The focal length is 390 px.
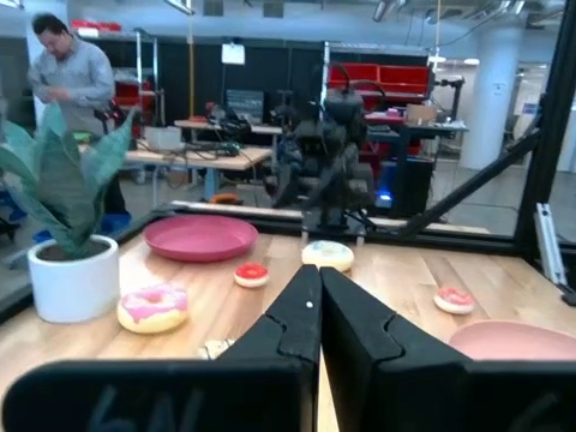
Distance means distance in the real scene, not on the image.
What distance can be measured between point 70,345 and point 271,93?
393.1 cm

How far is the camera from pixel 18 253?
264.1cm

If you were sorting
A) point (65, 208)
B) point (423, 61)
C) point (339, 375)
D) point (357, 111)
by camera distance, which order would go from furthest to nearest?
1. point (423, 61)
2. point (357, 111)
3. point (65, 208)
4. point (339, 375)

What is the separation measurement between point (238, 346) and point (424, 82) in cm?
383.3

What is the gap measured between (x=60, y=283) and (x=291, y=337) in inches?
17.59

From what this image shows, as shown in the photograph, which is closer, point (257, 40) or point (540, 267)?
point (540, 267)

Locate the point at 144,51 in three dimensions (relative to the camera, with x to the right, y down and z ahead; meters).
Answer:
(-1.507, -1.732, 4.062)

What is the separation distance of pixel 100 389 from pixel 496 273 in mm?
724

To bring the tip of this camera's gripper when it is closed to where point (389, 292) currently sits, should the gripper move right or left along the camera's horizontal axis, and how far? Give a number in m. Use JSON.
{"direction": "right", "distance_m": 0.138}

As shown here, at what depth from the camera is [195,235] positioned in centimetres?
70.9

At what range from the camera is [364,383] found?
65mm

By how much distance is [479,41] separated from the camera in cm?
445.3

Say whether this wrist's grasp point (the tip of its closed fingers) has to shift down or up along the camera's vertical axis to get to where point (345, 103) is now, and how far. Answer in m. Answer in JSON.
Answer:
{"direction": "up", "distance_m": 0.193}

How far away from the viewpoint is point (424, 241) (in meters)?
0.752

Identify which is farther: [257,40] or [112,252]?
[257,40]

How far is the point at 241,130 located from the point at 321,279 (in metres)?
3.112

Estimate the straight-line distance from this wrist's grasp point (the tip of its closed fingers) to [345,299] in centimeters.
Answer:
2.7

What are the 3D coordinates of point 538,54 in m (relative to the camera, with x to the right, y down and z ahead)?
(2.915, -1.881, 4.525)

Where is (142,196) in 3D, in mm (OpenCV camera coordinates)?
(-1325, -180, 3516)

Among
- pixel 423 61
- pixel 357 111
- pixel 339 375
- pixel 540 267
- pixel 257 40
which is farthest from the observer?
pixel 257 40

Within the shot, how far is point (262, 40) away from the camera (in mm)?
4080

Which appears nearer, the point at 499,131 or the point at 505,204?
the point at 505,204

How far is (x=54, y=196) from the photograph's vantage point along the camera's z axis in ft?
1.301

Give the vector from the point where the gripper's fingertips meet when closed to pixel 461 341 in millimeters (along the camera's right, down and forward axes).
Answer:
(179, 116, 311)

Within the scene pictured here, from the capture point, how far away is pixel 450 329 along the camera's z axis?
477mm

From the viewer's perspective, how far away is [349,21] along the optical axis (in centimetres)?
438.1

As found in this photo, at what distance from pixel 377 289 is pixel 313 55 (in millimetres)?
3901
